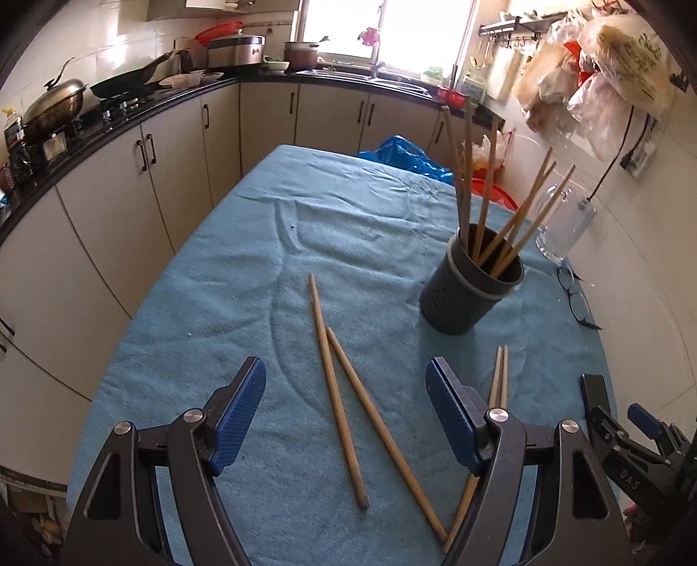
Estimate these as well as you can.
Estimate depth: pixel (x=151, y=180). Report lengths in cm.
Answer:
75.7 cm or so.
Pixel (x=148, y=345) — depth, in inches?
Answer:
8.1 in, roughly.
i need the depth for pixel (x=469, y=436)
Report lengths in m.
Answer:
Maybe 0.067 m.
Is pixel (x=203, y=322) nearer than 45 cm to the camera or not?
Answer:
Yes
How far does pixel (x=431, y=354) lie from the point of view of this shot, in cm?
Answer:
Roughly 26.3 cm from the viewpoint.
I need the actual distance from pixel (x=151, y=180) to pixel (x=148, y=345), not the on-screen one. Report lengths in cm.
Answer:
Roughly 91.0 cm in a straight line.
